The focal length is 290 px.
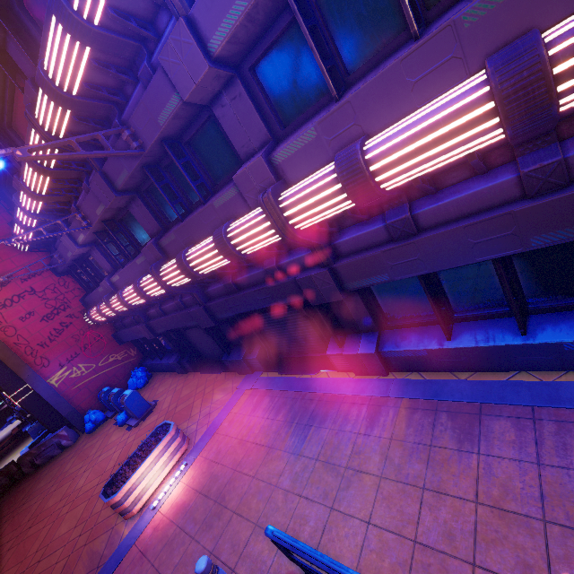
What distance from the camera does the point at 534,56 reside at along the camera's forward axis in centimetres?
258

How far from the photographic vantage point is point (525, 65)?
2631 mm

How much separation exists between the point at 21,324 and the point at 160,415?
8556 mm

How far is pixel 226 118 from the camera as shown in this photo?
5.58 meters

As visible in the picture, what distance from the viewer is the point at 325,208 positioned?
4.59 m

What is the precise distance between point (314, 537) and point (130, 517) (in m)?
5.35

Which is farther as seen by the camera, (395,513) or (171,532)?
(171,532)

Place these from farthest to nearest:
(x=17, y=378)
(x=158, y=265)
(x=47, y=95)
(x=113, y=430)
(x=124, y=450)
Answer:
(x=17, y=378) → (x=113, y=430) → (x=124, y=450) → (x=158, y=265) → (x=47, y=95)

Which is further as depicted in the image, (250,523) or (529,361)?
(250,523)

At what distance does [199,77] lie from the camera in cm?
478

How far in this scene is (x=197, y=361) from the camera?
1307cm

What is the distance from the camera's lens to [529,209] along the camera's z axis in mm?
3717

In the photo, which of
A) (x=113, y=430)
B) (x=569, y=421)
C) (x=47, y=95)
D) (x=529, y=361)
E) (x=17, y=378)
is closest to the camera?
(x=569, y=421)

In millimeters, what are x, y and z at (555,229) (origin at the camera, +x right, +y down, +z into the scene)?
(3464, -746, 3701)

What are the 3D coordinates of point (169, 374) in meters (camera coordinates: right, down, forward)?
(-5.96, 4.46, 14.62)

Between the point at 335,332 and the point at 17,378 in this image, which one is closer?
the point at 335,332

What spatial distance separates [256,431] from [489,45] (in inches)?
326

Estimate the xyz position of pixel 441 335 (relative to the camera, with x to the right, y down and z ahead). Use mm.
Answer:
(3121, 986, 5789)

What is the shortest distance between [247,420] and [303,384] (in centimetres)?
190

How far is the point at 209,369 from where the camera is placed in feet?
40.8

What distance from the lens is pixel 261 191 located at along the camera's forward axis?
546cm

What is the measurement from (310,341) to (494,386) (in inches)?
179

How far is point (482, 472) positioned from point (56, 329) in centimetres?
1764
